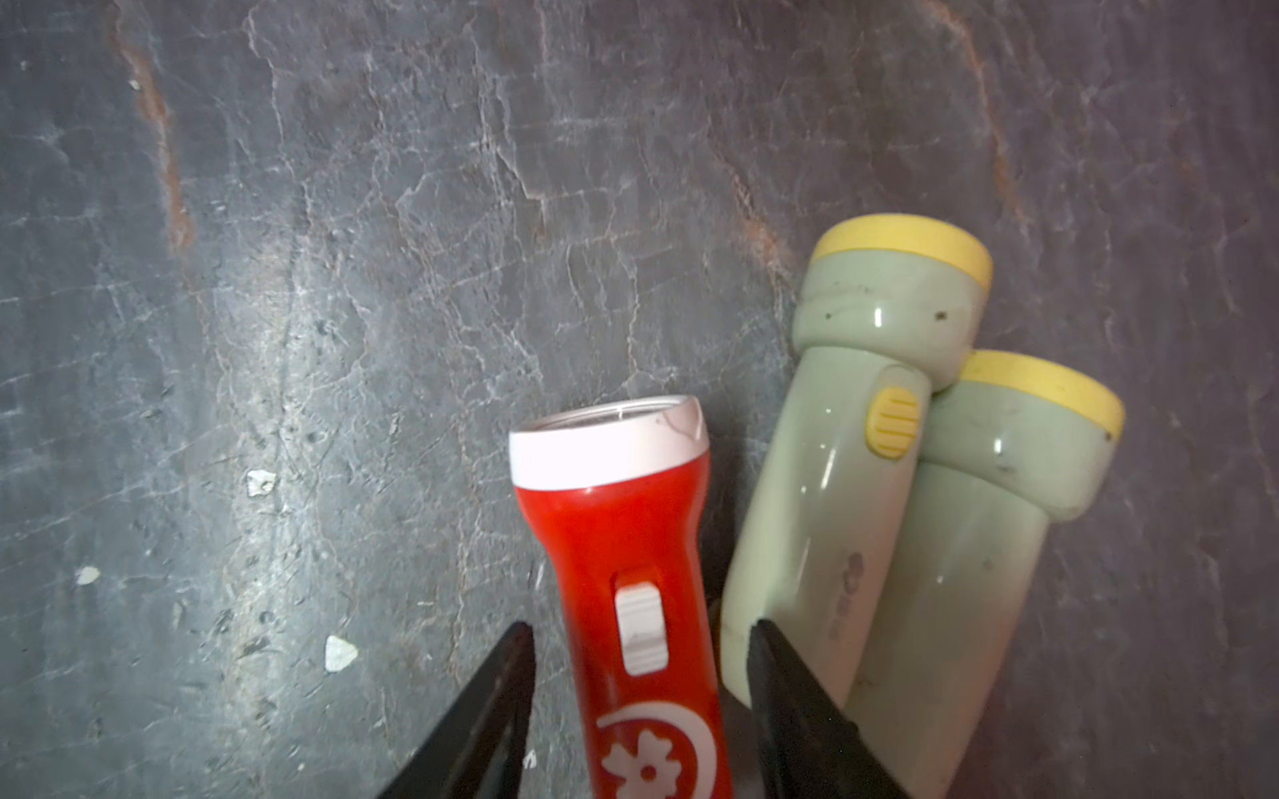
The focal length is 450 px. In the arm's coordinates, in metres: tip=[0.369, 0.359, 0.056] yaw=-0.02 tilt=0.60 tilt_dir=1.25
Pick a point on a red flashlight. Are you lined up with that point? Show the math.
Red flashlight: at (617, 540)
Where the gripper would land if it went straight down: (631, 643)
Error right in the image ~ -0.004 m
Error up in the image ~ 0.022 m
Image right, in the arm's axes = (cos(yaw), sin(yaw)) = (cos(-0.02), sin(-0.02)) = (1.000, -0.020)
Image up, in the arm's axes = (-sin(yaw), cos(yaw)) = (0.020, 1.000)
Move = error right * image right + error up * image up = -0.004 * (1.000, -0.020) + 0.022 * (0.020, 1.000) = (-0.004, 0.022) m
Goal = tip + move = (0.369, 0.359) + (-0.004, 0.022) = (0.365, 0.381) m
Length of the move = sqrt((-0.004)**2 + 0.022**2) = 0.022 m
Lined up (within 0.02 m)? 0.022 >= 0.02, so no
